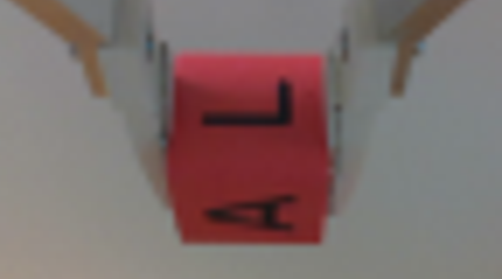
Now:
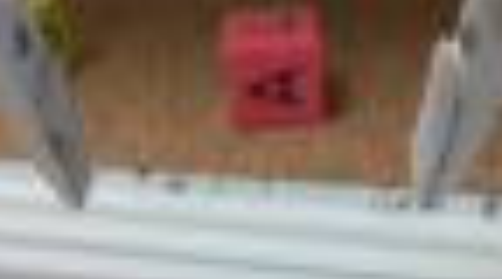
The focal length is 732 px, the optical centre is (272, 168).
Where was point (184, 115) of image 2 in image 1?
out of view
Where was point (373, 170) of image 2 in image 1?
out of view
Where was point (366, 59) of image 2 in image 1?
out of view
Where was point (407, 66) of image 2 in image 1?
out of view
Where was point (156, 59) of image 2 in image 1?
out of view
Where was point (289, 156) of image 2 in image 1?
out of view
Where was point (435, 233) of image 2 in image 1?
out of view
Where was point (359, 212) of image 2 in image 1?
out of view
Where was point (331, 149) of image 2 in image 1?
out of view
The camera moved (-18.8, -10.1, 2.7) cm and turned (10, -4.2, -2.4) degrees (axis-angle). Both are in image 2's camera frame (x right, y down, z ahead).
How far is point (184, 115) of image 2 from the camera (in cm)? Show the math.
In image 1: out of view, so can't triangulate
Depth by eye ≈ 29.7 cm
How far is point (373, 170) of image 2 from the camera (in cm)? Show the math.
In image 1: out of view, so can't triangulate
Depth by eye ≈ 26.1 cm
